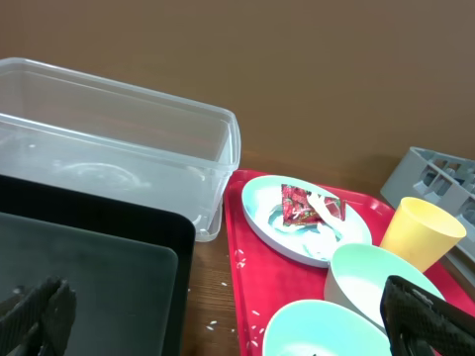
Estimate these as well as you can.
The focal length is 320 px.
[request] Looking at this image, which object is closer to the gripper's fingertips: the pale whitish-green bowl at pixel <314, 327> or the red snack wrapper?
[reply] the pale whitish-green bowl
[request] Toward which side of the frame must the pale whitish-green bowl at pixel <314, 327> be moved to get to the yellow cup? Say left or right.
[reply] right
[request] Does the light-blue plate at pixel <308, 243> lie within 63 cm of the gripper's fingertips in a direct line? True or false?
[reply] true
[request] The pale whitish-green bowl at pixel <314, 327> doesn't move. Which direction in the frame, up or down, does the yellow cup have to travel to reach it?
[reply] down
